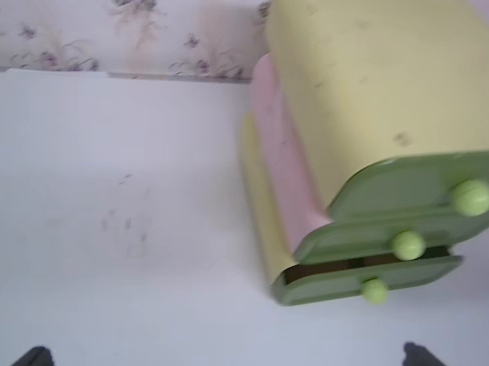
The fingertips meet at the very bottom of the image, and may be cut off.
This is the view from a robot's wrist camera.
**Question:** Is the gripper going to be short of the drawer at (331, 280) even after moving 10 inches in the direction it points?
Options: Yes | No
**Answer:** No

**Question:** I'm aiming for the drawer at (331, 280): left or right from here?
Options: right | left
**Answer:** right

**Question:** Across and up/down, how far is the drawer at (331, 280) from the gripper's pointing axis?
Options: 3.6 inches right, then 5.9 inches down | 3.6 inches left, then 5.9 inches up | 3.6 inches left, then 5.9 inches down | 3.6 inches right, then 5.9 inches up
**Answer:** 3.6 inches right, then 5.9 inches down

